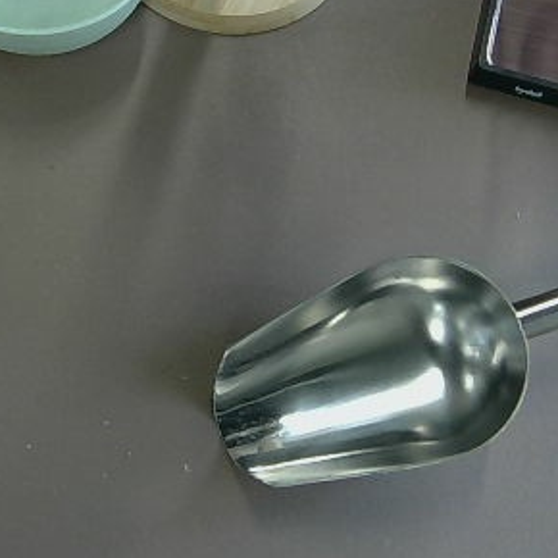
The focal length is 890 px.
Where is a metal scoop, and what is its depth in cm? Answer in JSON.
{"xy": [397, 372], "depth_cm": 42.2}
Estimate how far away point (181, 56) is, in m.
0.503
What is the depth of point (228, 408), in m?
0.426
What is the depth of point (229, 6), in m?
0.504
